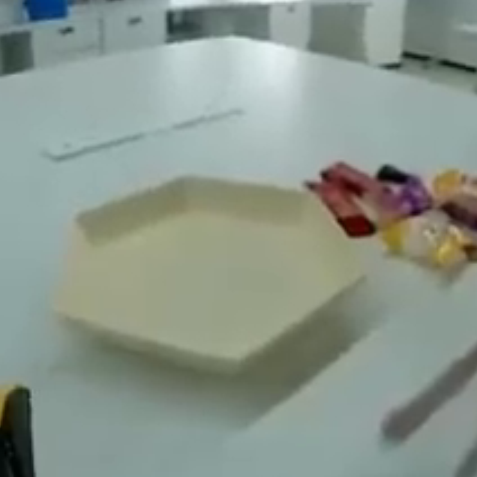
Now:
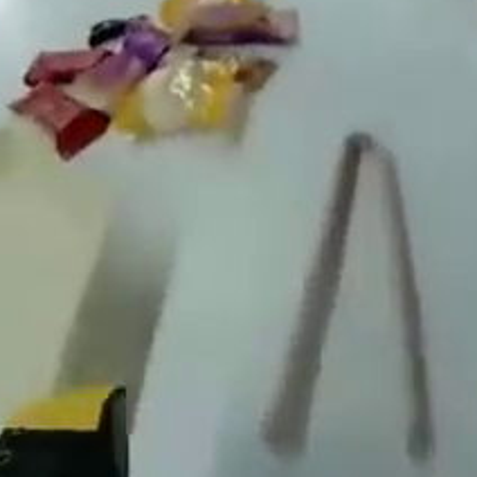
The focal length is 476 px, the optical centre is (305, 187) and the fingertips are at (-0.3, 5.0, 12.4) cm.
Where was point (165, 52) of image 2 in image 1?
[427, 209]
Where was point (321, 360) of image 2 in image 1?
[434, 412]
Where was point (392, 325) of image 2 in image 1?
out of view
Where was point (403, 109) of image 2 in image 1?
out of view
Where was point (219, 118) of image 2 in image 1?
[445, 264]
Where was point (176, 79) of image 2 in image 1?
[430, 228]
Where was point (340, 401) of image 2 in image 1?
[434, 434]
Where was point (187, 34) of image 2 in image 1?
[446, 205]
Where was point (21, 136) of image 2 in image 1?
[312, 204]
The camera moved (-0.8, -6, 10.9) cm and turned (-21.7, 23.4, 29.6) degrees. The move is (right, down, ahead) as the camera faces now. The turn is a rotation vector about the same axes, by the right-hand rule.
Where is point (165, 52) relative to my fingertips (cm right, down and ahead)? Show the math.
Match in image 1: (427, 209)
Lens distortion: too large to triangulate
Estimated depth ≈ 29.5 cm
Right of the camera ≈ -9.3 cm
Down from the camera ≈ -8.9 cm
Offset = (right, down, depth) - fingertips = (-9.3, -8.9, 29.5) - (-0.3, 5.0, 12.4) = (-9.0, -13.9, 17.1) cm
Between the fingers? no
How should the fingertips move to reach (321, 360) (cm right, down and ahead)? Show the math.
Match in image 1: (434, 412)
Lens distortion: noticeable, but triangulation still works here
With the camera's turn undone = (434, 412) rotated by (21.7, -23.4, -29.6) degrees = (279, 183)
Parallax in y = 183 - 360 = -177 px
Pixels from centre = 183 - 187 = -4 px
Depth = (focal length × move down - pixels from centre × move ahead) / parallax = (476 × (-6) - (-4) × 10.9) / (-177) = (-2856 - (-43.6)) / (-177) = -2812.4 / (-177) = 15.9 cm
Right of the camera ≈ 0.6 cm
Down from the camera ≈ 6.1 cm
Offset = (right, down, depth) - fingertips = (0.6, 6.1, 15.9) - (-0.3, 5.0, 12.4) = (0.9, 1.1, 3.5) cm
Between the fingers? no
